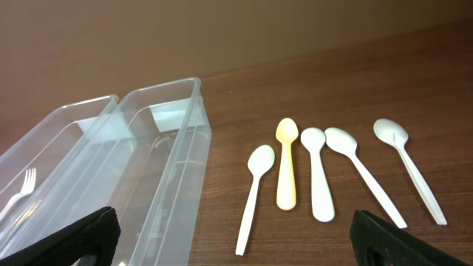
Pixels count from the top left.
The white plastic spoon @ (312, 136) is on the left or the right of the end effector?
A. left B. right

B

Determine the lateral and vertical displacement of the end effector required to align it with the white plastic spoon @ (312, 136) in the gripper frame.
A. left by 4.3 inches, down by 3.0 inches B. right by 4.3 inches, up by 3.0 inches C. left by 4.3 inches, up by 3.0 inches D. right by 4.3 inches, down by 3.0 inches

D

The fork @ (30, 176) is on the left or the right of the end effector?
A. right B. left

B

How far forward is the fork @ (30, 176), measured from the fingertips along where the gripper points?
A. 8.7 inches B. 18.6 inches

A

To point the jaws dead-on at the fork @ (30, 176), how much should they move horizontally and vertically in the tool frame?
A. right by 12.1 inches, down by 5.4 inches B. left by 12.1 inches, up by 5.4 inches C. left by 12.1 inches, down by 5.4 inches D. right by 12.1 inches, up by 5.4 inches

C

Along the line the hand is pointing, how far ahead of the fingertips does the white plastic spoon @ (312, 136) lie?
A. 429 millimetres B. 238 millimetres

B

